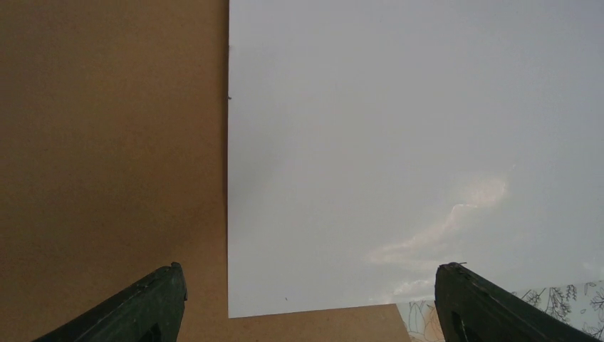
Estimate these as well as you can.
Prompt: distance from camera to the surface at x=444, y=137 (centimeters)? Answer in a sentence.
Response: The estimated depth of the surface at x=444, y=137 from the camera is 24.3 centimeters.

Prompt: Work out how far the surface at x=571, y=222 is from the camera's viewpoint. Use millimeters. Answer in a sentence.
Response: The camera is separated from the surface at x=571, y=222 by 258 millimeters.

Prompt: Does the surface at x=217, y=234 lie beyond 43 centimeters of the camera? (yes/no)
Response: no

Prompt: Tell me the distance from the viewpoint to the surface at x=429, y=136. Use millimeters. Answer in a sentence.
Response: The surface at x=429, y=136 appears at a camera distance of 240 millimeters.

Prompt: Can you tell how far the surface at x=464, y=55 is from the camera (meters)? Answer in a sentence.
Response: The surface at x=464, y=55 is at a depth of 0.260 meters.

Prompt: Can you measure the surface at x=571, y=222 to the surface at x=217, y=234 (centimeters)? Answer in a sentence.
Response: The surface at x=571, y=222 and the surface at x=217, y=234 sit about 28.8 centimeters from each other.

